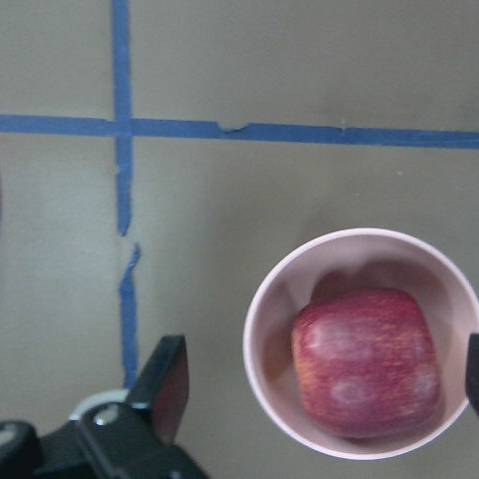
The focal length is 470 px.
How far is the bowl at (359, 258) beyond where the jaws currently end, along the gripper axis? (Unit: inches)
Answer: 4.2 in
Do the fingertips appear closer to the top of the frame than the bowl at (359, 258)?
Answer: No
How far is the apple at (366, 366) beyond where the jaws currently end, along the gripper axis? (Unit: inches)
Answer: 1.9 in
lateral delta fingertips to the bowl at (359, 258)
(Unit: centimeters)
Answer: Right by 2.4 cm
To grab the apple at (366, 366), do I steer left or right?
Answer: Right
